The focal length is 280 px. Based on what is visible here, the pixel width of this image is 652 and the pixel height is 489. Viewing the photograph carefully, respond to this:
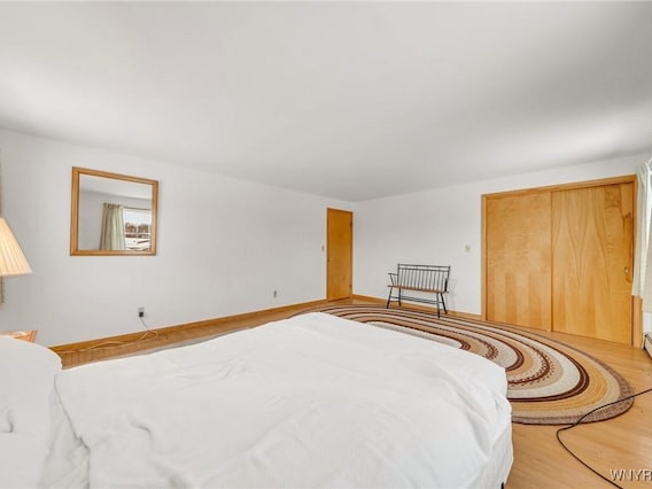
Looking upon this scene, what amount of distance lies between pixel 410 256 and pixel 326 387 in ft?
14.6

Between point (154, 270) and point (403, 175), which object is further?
point (403, 175)

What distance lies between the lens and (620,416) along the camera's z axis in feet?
6.46

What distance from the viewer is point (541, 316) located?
13.0ft

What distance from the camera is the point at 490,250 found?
4348mm

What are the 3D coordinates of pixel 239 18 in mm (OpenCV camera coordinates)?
(-421, -1085, 1302)

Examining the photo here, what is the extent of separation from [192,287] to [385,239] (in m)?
3.64

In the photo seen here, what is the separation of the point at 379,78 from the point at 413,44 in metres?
0.31

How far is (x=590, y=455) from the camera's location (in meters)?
1.60

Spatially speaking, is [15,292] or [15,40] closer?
[15,40]

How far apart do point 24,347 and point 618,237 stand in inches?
206

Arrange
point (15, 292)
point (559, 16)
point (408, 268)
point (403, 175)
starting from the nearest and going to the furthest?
point (559, 16) → point (15, 292) → point (403, 175) → point (408, 268)

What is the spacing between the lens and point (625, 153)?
128 inches

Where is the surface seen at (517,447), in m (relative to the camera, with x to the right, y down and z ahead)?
(1.09, 1.16, 1.65)

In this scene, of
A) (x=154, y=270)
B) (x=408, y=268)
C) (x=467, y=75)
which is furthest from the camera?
(x=408, y=268)

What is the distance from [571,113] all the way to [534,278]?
2481 millimetres

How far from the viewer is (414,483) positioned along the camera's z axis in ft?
2.33

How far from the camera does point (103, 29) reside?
1.33 m

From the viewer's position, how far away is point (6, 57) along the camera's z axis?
58.5 inches

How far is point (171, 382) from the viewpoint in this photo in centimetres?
107

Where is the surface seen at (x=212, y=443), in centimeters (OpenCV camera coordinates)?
(-32, 55, 75)

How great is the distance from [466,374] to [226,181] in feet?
12.4

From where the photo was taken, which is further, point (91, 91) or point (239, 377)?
point (91, 91)
